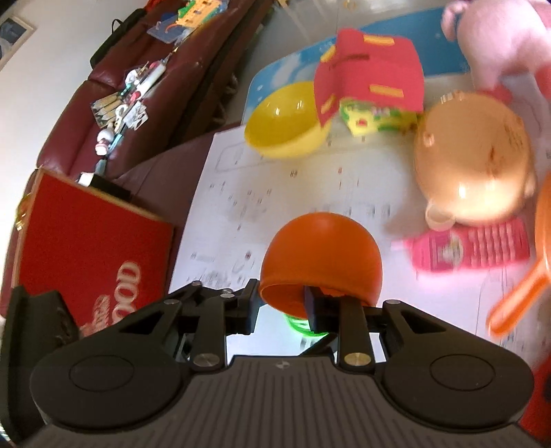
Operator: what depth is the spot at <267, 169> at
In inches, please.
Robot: Approx. 11.8 in.
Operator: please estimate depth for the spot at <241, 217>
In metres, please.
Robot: Approx. 0.294 m.
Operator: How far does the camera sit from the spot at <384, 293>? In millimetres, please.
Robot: Approx. 181 mm.
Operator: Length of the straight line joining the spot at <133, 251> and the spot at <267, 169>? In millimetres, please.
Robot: Approx. 232 mm.
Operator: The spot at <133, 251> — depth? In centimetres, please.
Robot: Approx. 33.2 cm.
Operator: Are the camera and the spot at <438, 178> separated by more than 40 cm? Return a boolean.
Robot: False
